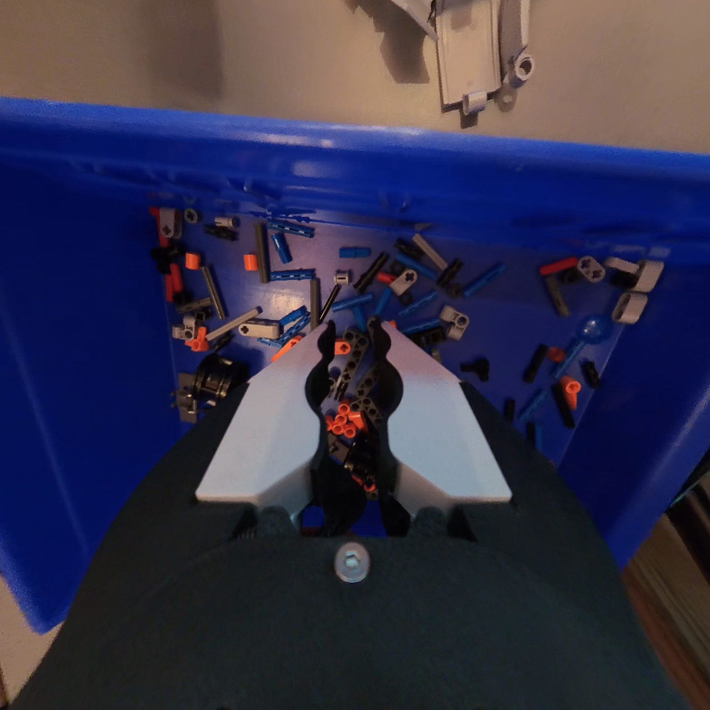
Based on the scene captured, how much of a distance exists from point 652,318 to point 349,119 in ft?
0.575

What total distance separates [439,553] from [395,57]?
0.184 meters

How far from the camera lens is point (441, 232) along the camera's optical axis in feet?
0.473

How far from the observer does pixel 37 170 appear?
0.108 meters

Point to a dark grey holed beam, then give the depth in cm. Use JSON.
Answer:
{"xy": [355, 357], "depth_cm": 17.7}

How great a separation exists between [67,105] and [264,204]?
70mm

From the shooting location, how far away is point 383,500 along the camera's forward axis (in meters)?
0.274

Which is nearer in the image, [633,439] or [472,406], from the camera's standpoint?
[472,406]

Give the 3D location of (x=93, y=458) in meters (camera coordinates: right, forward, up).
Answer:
(-0.135, 0.154, -0.054)

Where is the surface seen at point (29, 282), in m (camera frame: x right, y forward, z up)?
(-0.127, 0.116, 0.028)

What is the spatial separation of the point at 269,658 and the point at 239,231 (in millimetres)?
172

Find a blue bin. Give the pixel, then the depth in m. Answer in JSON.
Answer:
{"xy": [345, 169], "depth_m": 0.070}

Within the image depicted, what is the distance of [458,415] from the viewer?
0.270ft

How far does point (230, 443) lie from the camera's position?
0.074 metres

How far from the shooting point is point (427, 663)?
1.55 inches

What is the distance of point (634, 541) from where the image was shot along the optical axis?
151 millimetres

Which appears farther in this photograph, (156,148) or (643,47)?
(643,47)

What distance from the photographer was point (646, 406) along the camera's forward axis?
0.473 ft

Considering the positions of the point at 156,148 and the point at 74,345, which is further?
the point at 74,345
